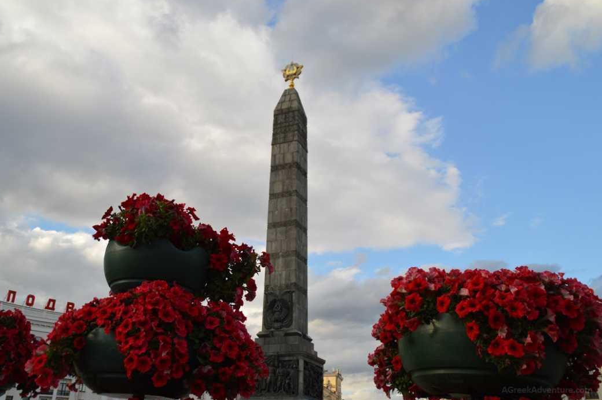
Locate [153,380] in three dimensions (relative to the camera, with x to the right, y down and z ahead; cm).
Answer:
(-103, 126, 370)

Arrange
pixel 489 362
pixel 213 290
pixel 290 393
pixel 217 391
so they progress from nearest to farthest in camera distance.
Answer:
pixel 489 362, pixel 217 391, pixel 213 290, pixel 290 393

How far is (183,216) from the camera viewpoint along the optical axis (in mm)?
4642

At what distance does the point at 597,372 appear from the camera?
418cm

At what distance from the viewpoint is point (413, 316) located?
384 centimetres

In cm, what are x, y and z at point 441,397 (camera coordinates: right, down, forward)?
(108, 152, 409)

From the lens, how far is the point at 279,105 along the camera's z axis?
22402 millimetres

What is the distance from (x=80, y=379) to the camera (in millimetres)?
4098

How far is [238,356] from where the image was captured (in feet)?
13.9

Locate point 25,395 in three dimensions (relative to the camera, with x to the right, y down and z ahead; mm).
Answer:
(-2965, 2097, 5694)

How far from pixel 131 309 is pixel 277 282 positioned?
49.6 ft

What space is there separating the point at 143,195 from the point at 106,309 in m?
1.13

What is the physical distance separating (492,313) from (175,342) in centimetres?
223

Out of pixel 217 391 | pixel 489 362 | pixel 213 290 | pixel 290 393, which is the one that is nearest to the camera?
pixel 489 362

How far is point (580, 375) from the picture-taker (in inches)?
161

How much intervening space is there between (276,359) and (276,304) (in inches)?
77.7

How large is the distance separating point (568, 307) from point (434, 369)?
1064 millimetres

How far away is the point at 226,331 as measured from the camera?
428 centimetres

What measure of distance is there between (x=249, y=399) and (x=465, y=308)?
48.4 ft

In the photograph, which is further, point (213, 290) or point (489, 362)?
point (213, 290)

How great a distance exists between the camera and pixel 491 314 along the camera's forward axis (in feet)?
11.5

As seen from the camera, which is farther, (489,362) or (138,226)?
(138,226)

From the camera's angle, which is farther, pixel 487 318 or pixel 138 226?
pixel 138 226
